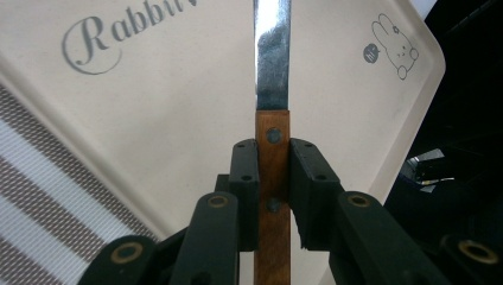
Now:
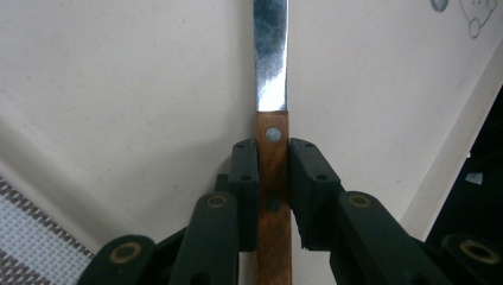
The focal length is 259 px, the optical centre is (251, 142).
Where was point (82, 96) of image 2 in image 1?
[130, 128]
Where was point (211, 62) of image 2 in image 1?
[208, 105]
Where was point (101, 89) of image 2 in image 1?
[141, 124]
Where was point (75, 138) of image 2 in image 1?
[125, 153]
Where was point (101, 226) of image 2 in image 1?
[140, 209]
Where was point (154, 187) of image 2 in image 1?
[173, 185]
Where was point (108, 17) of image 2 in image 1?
[145, 81]
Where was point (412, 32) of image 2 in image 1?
[351, 78]
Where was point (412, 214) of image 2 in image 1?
hidden
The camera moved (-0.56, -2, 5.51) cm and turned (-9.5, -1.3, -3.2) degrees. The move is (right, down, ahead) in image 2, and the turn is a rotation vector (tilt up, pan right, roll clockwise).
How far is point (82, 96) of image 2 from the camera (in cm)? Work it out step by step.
Same point in image 1: (130, 128)
Lens distortion: small
Corrected for the turn = (130, 128) rotated by (9.5, 1.3, 3.2) degrees = (136, 78)
Disparity in x = 136 − 82 = 54 px
Pixels from centre = 136 − 251 = -115 px
Depth = (focal length × move right − pixels from centre × move ahead) / disparity = (259 × (-0.56) − (-115) × 5.51) / 54 = (-145.04 − (-633.65)) / 54 = 488.61 / 54 = 9.0 cm
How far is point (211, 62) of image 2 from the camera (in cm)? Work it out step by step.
Same point in image 1: (208, 105)
Lens distortion: small
Corrected for the turn = (208, 105) rotated by (9.5, 1.3, 3.2) degrees = (216, 58)
Disparity in x = 216 − 211 = 5 px, too small to triangulate
Estimated depth ≈ 11.3 cm
